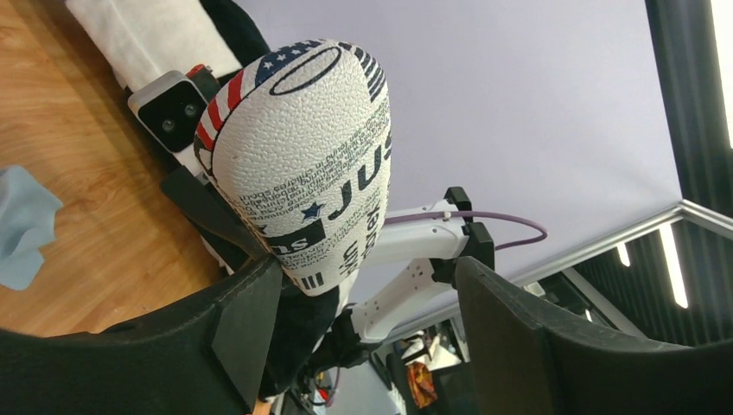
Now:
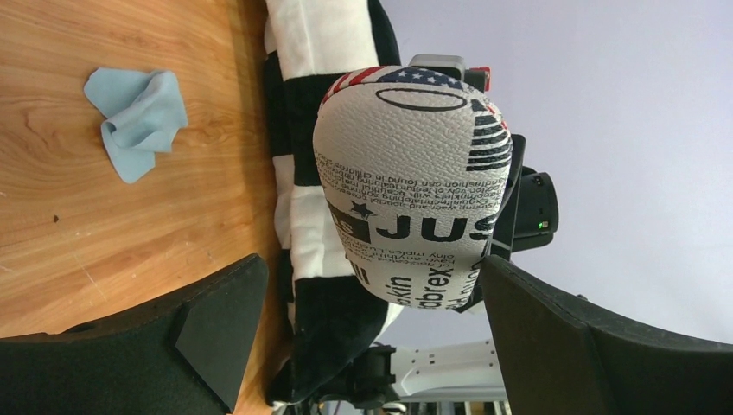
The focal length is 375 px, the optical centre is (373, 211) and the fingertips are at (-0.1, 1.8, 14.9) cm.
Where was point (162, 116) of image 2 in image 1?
[27, 212]
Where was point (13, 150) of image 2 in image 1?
out of view
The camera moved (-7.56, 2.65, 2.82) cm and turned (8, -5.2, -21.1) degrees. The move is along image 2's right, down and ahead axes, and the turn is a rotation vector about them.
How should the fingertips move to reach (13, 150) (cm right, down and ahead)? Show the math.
Match in image 1: out of view, so can't triangulate
Depth ~ 21.5 cm
Right of the camera ~ -21.0 cm
Down from the camera ~ -3.5 cm
Offset = (right, down, depth) - fingertips = (-21.0, -3.5, 21.5) - (-0.1, 1.8, 14.9) = (-20.9, -5.3, 6.6) cm
Would closing now pinch that exact spot? no
